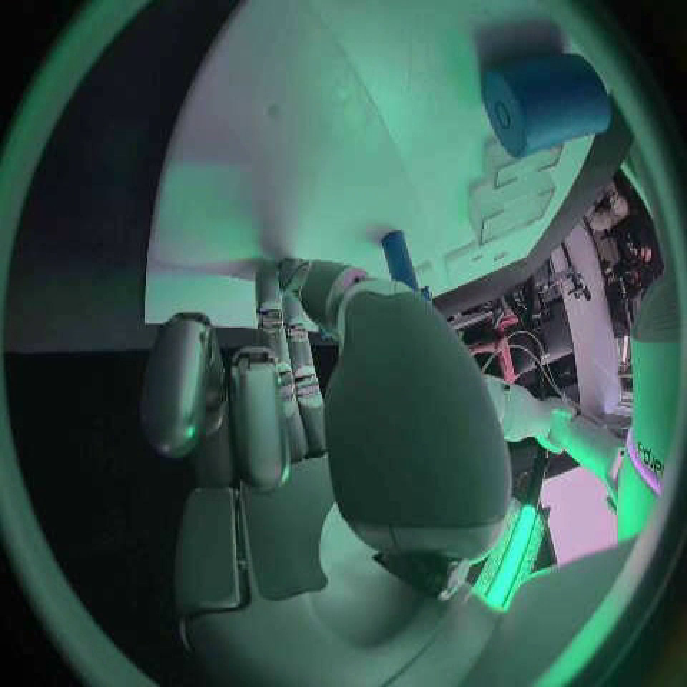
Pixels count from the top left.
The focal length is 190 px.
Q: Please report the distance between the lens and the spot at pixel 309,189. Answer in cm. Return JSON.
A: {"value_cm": 7.7}
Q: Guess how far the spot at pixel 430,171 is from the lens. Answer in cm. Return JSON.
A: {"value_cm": 8.5}
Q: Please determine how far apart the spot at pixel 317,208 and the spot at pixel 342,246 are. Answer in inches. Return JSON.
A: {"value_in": 1.6}
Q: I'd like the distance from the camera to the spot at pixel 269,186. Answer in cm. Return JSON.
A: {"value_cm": 6.8}
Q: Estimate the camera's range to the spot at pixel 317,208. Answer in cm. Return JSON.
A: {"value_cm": 8.8}
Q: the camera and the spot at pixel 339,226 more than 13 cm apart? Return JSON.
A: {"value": false}
